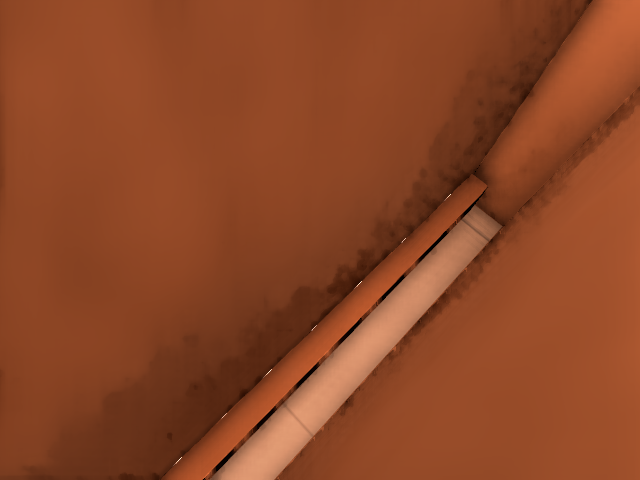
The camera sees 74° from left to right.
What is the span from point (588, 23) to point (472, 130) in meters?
0.21

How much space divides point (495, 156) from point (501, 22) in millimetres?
498

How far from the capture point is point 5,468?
20.9cm

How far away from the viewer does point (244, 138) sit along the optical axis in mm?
169

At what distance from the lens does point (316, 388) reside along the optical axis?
702mm

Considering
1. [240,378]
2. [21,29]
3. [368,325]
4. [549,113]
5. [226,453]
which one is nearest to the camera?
[21,29]

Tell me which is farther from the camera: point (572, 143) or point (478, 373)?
point (572, 143)

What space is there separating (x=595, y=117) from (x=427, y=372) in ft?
2.00

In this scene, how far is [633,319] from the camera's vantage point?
0.05 meters

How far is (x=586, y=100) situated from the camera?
0.60 meters

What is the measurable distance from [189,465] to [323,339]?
0.24 m

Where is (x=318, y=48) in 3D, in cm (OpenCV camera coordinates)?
(-0.1, -7.4, 16.4)

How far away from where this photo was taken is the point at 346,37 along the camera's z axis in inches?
6.83

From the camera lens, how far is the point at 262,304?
351 mm

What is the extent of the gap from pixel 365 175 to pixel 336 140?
8.8 cm

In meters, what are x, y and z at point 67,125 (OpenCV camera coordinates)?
(-0.063, -0.029, 0.107)

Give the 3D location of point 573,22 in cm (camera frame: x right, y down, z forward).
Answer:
(31.3, -26.9, 52.7)

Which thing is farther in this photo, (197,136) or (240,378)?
(240,378)

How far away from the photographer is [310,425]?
67.6 cm

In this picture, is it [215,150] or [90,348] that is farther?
[90,348]

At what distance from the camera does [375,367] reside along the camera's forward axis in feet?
2.38

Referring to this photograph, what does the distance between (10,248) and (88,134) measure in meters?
0.04

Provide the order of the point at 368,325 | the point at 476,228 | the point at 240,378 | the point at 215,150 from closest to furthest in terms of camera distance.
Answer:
the point at 215,150 → the point at 240,378 → the point at 368,325 → the point at 476,228
